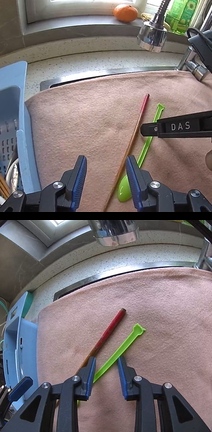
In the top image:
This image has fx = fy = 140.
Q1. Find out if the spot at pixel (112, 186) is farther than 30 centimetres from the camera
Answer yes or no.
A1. no

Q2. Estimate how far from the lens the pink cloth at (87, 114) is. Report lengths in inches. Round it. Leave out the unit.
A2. 8

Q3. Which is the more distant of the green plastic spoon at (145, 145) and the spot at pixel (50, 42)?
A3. spot at pixel (50, 42)

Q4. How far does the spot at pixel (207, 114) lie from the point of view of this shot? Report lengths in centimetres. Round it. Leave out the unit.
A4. 8

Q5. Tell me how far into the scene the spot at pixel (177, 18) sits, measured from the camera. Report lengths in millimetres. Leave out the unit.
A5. 391

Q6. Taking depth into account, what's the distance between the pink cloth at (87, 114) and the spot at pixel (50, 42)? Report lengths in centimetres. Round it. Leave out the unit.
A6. 25

